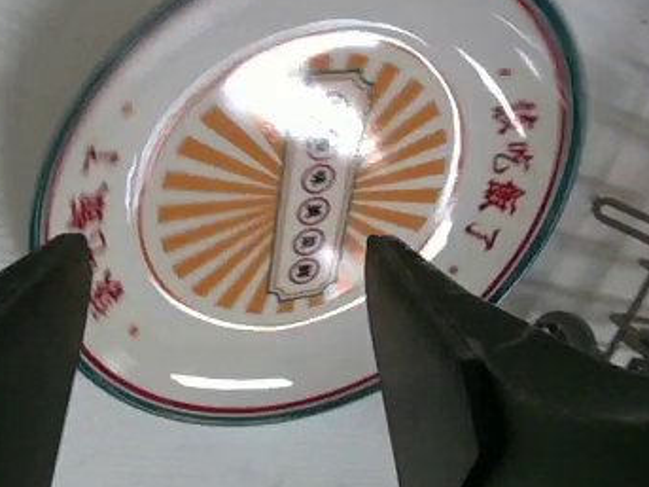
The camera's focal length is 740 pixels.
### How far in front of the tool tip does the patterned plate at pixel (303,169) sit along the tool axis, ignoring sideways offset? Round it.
Close to 0.08 meters.

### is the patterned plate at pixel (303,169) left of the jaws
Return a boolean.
False

